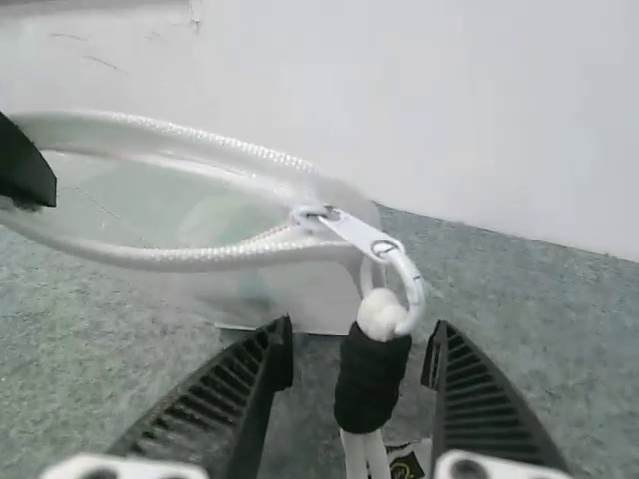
Now determine: the spot at pixel (334, 240) or the spot at pixel (501, 61), which is farther from the camera? Format: JSON
Answer: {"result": "spot at pixel (501, 61)"}
Would the black pull toggle @ (371, 374) be more than 300 millimetres from the camera in this shot? Format: JSON
Answer: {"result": false}
Using depth, how far is the black pull toggle @ (371, 374) from the spot at pixel (334, 240), in millimetres? Format: JSON
Answer: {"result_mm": 35}
I want to know how far the spot at pixel (536, 117) is from the camera. I need it in millimetres. Format: JSON
Answer: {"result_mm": 359}
nearer the camera? the spot at pixel (599, 453) or the spot at pixel (202, 15)
Format: JSON
Answer: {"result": "spot at pixel (599, 453)"}
